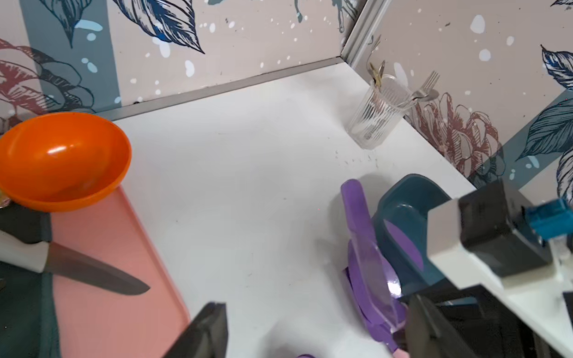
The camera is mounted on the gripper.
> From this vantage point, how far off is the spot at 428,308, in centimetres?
8.8 centimetres.
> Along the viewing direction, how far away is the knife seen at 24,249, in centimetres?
32.3 centimetres.
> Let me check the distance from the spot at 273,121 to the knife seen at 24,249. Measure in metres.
0.357 metres.
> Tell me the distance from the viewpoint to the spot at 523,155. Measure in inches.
24.3 inches.
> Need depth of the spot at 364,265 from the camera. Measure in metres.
0.388 metres.
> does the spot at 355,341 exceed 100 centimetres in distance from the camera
No.
